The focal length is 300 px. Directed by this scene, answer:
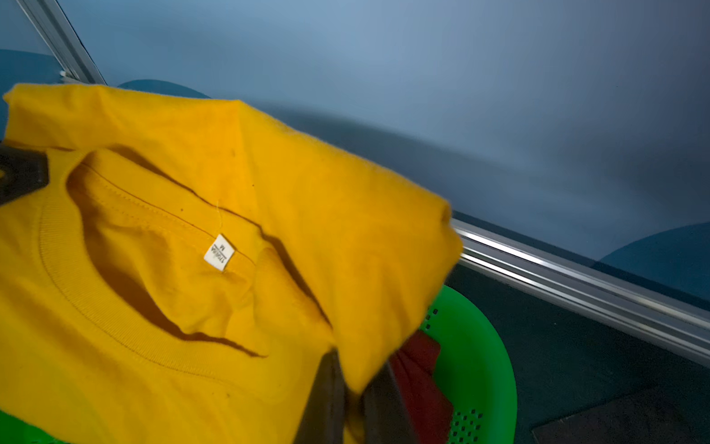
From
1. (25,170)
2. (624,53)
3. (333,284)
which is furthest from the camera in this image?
(624,53)

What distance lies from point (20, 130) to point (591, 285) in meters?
0.465

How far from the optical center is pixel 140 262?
0.557ft

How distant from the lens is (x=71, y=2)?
0.377m

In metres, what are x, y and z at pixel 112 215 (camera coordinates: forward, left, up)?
(0.167, 0.140, 0.004)

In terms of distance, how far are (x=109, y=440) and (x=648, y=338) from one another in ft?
1.543

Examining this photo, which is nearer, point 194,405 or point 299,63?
point 194,405

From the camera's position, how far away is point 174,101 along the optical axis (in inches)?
6.23

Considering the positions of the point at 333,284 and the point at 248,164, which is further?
the point at 248,164

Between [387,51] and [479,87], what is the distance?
0.280 feet

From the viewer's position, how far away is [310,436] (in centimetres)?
6.5

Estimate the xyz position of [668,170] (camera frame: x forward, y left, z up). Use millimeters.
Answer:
(246, -241, 37)

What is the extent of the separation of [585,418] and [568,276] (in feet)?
0.413

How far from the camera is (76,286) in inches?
6.44

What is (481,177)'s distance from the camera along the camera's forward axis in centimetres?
32.4

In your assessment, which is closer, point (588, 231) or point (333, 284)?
point (333, 284)

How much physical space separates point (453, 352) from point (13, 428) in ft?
1.131

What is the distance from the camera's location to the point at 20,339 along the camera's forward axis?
156mm

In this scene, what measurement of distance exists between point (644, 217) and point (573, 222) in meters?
0.051

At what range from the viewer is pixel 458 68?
0.258 metres

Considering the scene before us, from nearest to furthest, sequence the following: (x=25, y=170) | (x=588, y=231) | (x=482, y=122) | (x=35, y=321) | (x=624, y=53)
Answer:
1. (x=25, y=170)
2. (x=35, y=321)
3. (x=624, y=53)
4. (x=482, y=122)
5. (x=588, y=231)

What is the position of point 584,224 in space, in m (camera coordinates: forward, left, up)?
(0.312, -0.225, -0.001)

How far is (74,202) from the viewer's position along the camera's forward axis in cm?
15.6
